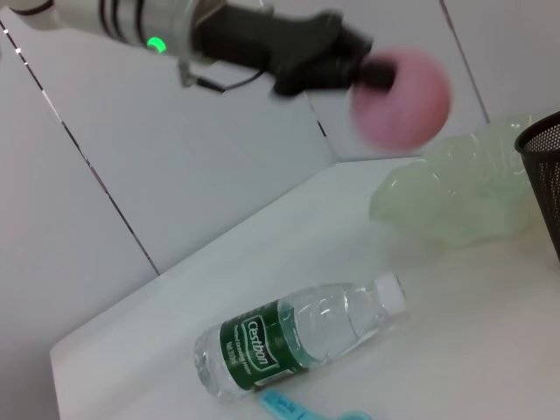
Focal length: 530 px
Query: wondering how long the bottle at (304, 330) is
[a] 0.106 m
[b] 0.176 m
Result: b
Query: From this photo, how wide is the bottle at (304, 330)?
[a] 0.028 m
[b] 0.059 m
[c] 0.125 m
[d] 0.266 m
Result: b
